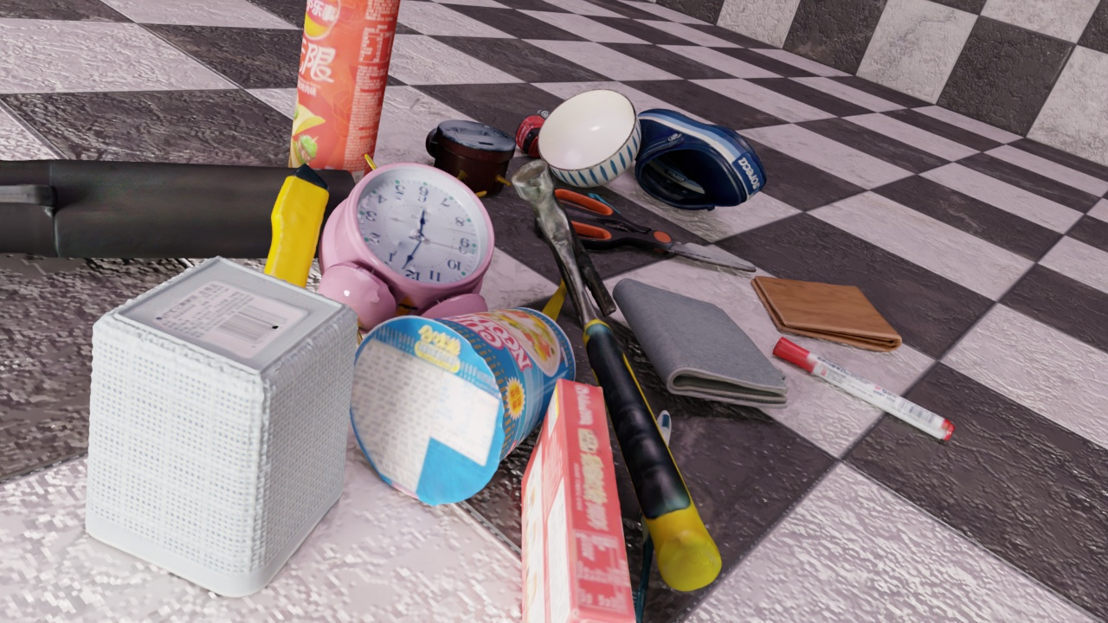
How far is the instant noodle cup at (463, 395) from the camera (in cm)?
44.4
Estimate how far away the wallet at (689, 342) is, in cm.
59.6
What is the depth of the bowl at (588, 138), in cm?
90.0
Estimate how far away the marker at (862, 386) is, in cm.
62.9
